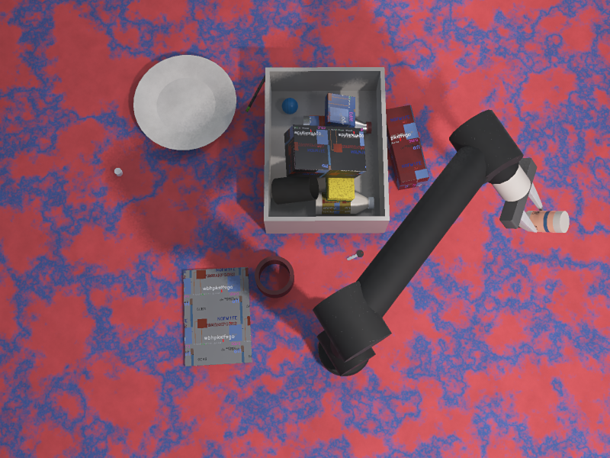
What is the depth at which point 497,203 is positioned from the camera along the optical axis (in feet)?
6.488

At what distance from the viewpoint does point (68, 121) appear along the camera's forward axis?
80.09 inches

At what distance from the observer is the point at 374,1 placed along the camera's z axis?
6.971ft

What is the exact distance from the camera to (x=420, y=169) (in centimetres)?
193.3

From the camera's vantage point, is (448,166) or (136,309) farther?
(136,309)

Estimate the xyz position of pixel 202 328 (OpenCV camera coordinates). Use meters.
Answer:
(-0.251, 0.243, 1.887)

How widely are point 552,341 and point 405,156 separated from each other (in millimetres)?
581

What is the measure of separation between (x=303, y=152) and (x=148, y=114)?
1.592 feet

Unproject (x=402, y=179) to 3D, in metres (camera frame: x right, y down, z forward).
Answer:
(0.245, -0.123, 1.926)

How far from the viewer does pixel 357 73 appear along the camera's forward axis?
195.5 centimetres

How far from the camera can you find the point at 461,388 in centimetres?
186.0

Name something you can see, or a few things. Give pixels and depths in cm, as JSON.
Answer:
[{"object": "mug", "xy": [294, 189], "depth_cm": 188.4}, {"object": "bottle", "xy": [548, 220], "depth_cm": 159.3}]

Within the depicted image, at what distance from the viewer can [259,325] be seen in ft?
6.228

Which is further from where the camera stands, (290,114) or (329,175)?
(290,114)

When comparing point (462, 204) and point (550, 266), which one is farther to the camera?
point (550, 266)

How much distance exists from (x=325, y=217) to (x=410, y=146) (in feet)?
0.987

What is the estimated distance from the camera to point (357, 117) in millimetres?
2034

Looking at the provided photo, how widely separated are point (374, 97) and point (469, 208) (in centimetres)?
38.5
